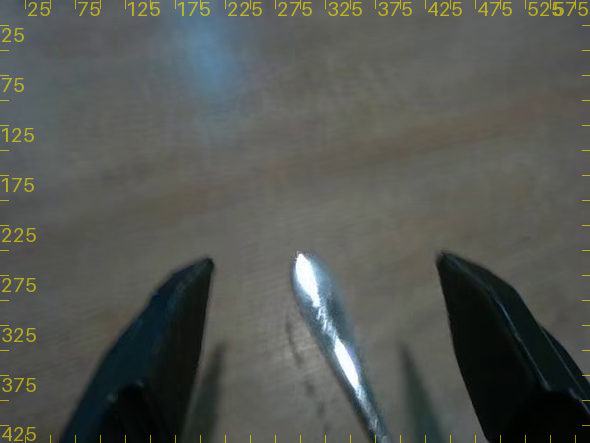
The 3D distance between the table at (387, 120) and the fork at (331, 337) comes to 14.8cm.
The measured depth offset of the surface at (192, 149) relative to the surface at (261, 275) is 4.6cm.
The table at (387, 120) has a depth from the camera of 24.5cm.
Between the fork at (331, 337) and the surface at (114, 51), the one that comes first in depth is the fork at (331, 337).
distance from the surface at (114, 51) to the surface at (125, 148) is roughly 9.0cm
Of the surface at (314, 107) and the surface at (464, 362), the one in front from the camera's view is the surface at (464, 362).
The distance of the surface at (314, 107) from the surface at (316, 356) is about 16.0cm.
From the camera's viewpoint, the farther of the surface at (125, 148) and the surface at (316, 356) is the surface at (125, 148).
